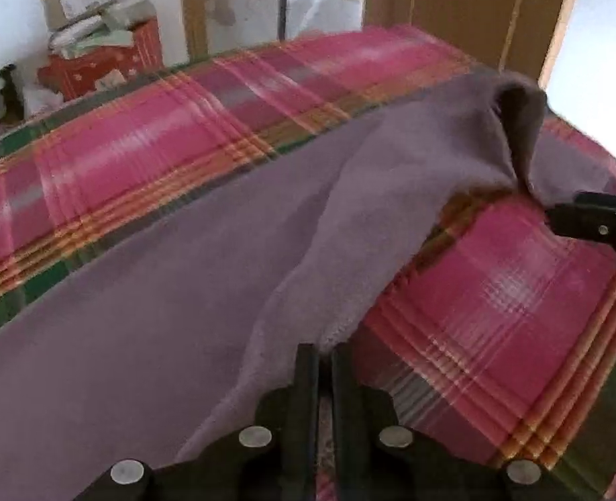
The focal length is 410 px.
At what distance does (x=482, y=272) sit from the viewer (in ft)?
0.755

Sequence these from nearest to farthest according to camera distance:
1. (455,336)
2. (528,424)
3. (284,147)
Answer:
(528,424) → (455,336) → (284,147)

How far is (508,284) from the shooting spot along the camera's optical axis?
0.738ft

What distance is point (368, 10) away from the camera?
1612 mm

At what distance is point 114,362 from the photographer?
7.17 inches

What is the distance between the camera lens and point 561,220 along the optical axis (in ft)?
0.643

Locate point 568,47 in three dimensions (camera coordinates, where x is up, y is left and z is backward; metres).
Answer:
(0.656, -0.832, -1.015)

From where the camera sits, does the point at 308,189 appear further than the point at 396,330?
Yes

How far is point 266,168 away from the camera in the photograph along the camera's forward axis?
286mm

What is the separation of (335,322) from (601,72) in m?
1.326

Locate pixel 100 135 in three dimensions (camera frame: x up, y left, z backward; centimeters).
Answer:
(9.9, 18.1, -31.7)

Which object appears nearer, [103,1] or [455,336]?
[455,336]

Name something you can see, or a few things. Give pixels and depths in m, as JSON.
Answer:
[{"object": "plaid bedcover", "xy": [497, 312], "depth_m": 0.213}, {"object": "lilac garment", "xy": [94, 312], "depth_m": 0.201}]

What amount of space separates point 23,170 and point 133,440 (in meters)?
0.264

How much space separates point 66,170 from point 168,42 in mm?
1057

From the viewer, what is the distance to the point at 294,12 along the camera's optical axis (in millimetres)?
1552

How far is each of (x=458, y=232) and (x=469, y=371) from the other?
9.6cm

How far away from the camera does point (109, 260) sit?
223 millimetres
